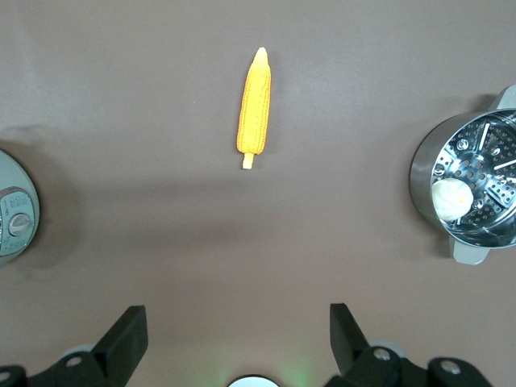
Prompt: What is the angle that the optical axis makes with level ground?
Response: Roughly 78 deg.

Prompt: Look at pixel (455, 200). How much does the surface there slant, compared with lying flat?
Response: Roughly 15 deg.

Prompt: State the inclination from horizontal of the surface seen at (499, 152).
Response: Roughly 8 deg.

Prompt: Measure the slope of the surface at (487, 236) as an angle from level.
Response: Roughly 72 deg.

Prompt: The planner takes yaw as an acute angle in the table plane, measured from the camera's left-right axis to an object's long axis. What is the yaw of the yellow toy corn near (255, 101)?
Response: Roughly 84 deg.

